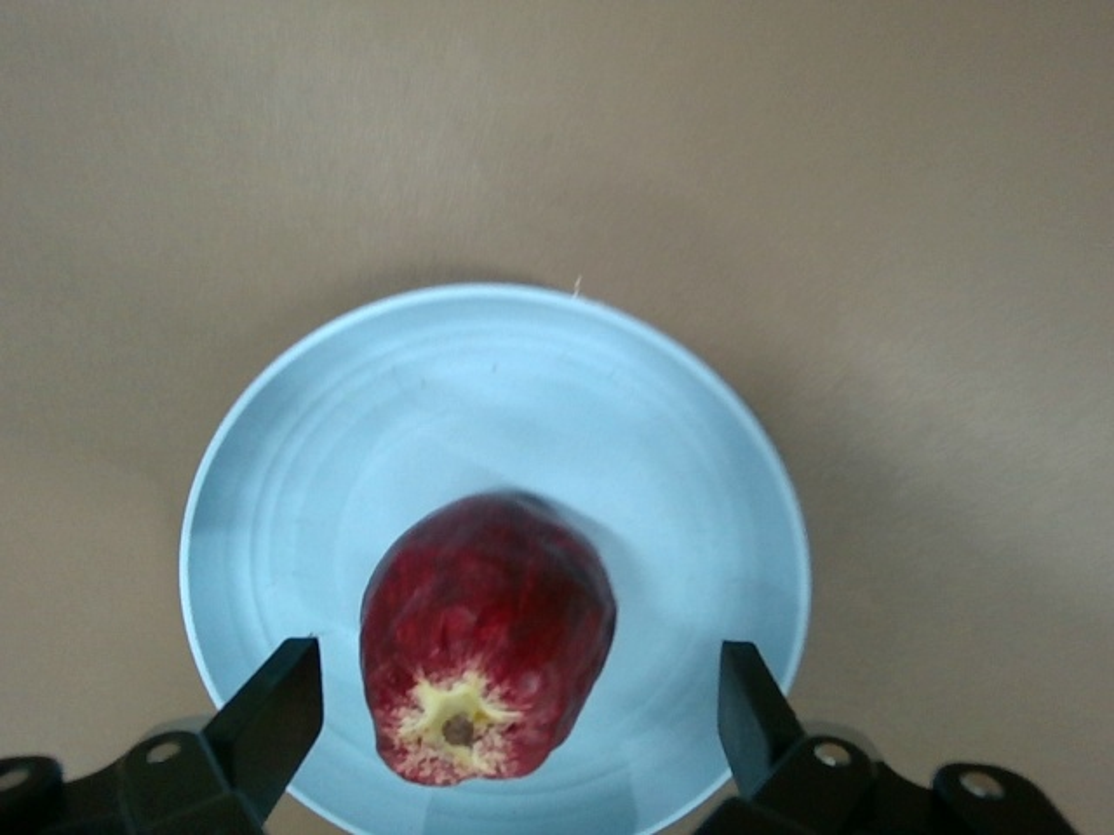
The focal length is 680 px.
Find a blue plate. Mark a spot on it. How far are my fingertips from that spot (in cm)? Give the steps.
Where the fingertips would meet: pixel (520, 679), depth ≈ 16.4 cm
Blue plate: pixel (439, 395), depth ≈ 22.0 cm
Forward = object depth - fingertip depth = 22.0 - 16.4 = 5.6 cm
Right of the fingertips ≈ -3.0 cm
Down from the fingertips ≈ -7.2 cm
Distance = sqrt(forward^2 + right^2 + down^2) = sqrt(5.6^2 + (-3.0)^2 + (-7.2)^2) = 9.6 cm
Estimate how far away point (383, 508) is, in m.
0.230
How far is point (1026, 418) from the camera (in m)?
0.228
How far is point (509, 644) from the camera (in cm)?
15.9
